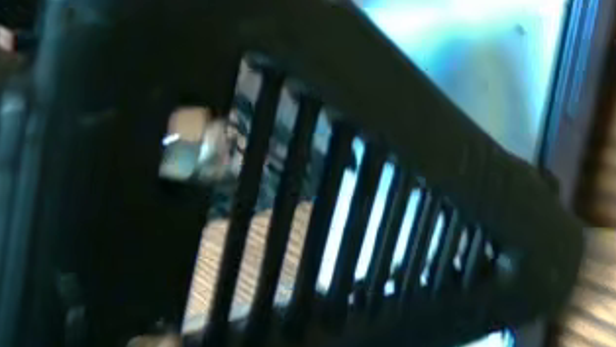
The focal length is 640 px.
which is deeper point (x=554, y=26) or point (x=79, y=291)
Point (x=554, y=26)
Give the 3D distance separating point (x=430, y=291) and point (x=493, y=89). (in m)
About 0.053 m
Depth of point (x=493, y=89) from the viewer? (in m)
About 0.122 m
how far point (x=414, y=16) from point (x=79, y=291)
(in m)
About 0.109 m
Depth reading at point (x=269, y=328)? (in m)
About 0.074 m
Given point (x=414, y=16) and point (x=554, y=75), return the one closer to the camera.
Point (x=554, y=75)
What distance separates point (x=430, y=291) from the camera? (in m)
About 0.084 m
